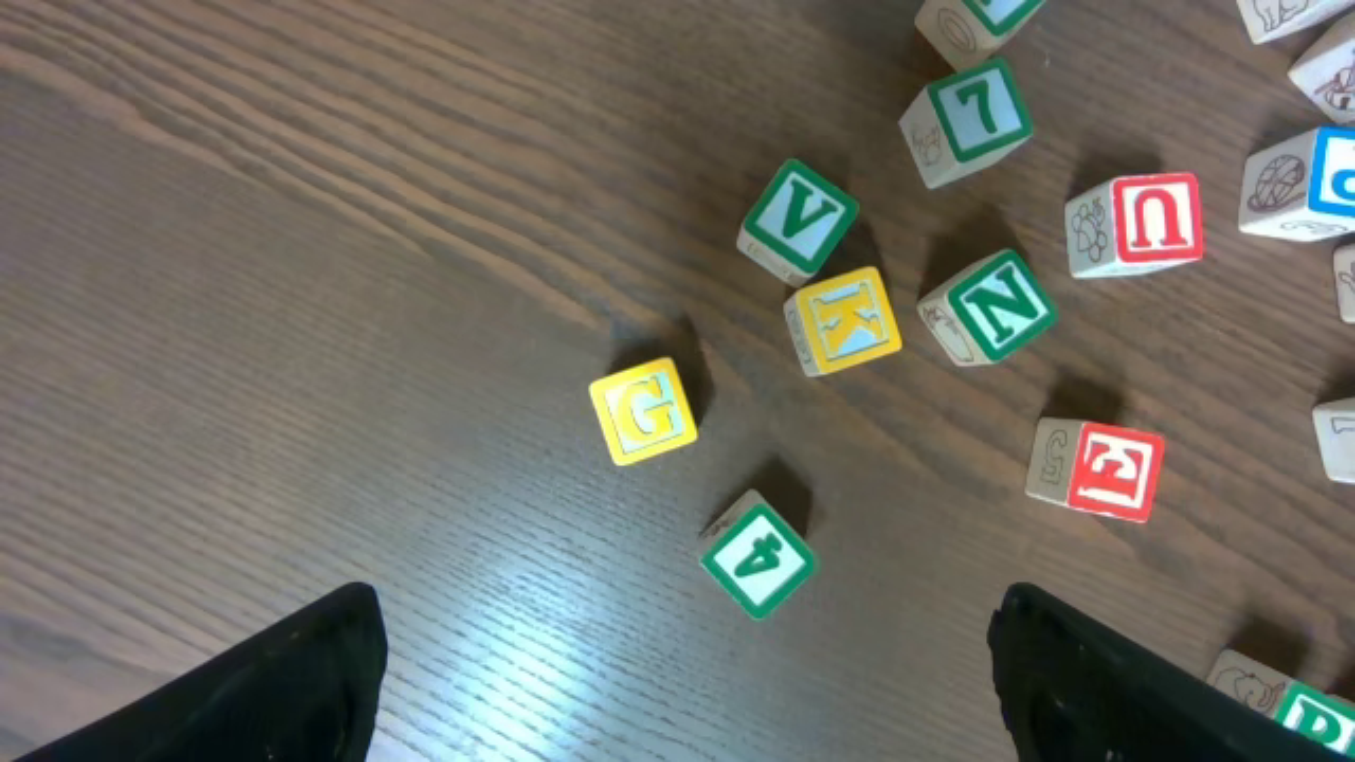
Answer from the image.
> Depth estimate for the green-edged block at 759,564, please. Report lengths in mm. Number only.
232
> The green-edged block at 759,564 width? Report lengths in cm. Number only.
3.1
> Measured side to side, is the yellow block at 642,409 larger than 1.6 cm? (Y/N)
Y
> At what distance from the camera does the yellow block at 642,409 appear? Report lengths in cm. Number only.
23.3
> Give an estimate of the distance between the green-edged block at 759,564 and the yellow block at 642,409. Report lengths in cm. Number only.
6.5
